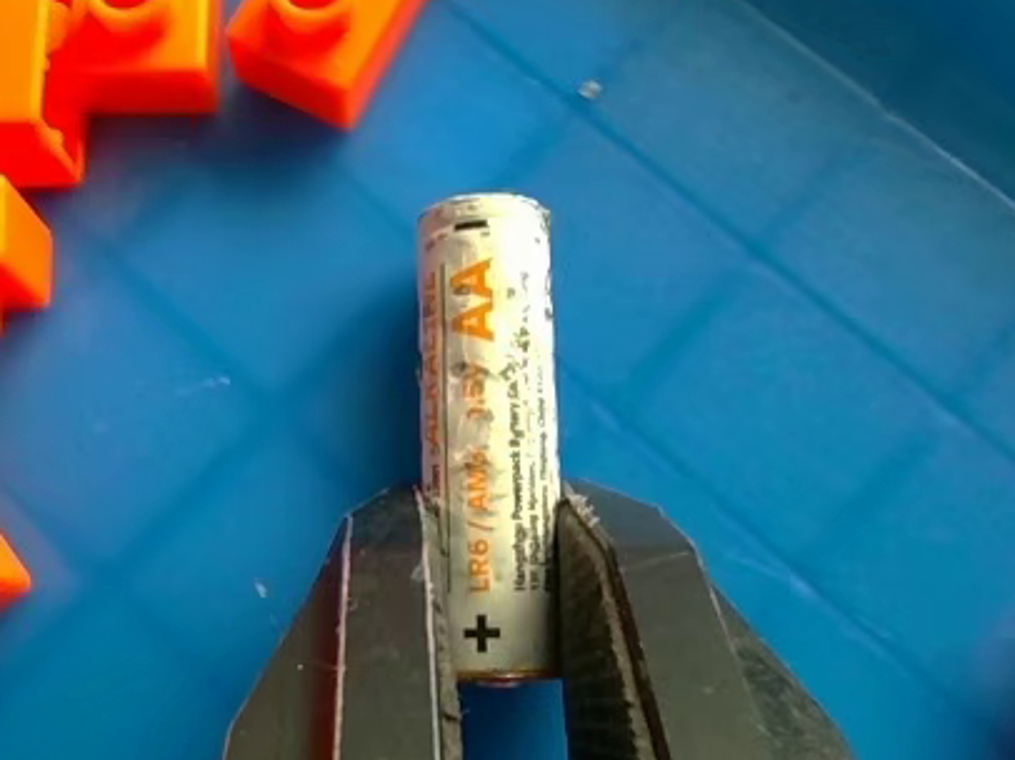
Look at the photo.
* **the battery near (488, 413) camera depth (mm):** 93
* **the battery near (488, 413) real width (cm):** 1.2
